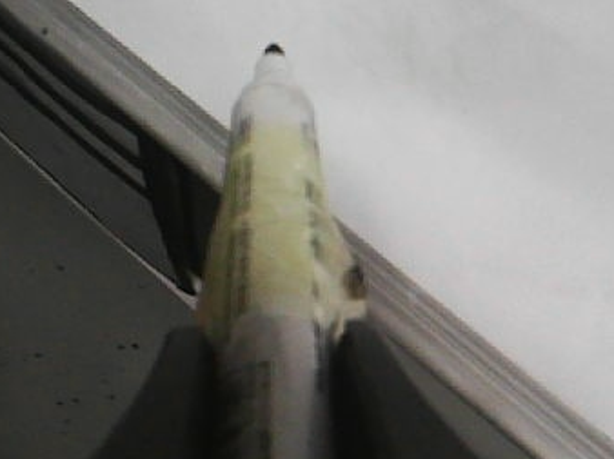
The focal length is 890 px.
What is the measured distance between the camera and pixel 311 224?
0.129 m

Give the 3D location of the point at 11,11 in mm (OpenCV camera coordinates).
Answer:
(-112, -83, 330)

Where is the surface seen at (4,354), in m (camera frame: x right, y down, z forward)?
(-0.384, 0.158, 1.139)

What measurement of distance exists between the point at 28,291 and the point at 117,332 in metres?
0.135

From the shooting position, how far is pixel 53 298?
116.8cm

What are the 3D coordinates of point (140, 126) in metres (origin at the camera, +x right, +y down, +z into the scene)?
(-0.060, -0.037, 0.316)

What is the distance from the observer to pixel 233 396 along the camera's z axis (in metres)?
0.104

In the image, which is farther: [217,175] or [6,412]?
[6,412]

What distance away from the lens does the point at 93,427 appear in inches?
43.38

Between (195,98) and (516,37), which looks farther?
(195,98)

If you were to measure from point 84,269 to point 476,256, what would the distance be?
977mm

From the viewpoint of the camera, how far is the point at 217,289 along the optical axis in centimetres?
12.2

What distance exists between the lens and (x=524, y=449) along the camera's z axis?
27.9 cm

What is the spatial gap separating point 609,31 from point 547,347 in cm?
9.4

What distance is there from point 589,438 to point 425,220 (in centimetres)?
7.8

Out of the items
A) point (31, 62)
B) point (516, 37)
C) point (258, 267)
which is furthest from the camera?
point (31, 62)

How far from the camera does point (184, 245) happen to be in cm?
62.4

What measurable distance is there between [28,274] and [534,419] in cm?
100.5

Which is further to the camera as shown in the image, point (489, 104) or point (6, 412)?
point (6, 412)

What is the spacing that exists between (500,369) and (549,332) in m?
0.021

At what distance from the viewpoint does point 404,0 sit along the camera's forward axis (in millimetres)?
258

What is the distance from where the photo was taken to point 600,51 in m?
0.235

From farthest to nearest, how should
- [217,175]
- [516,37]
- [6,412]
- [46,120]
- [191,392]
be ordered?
1. [6,412]
2. [46,120]
3. [217,175]
4. [516,37]
5. [191,392]
